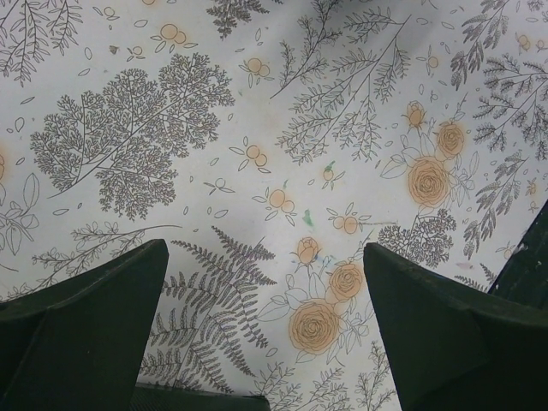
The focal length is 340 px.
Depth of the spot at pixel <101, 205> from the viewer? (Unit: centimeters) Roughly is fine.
21 centimeters

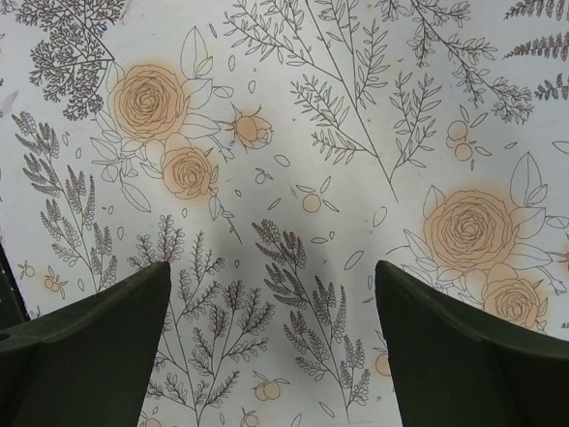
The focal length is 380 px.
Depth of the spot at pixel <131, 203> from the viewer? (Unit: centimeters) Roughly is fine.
20 centimeters

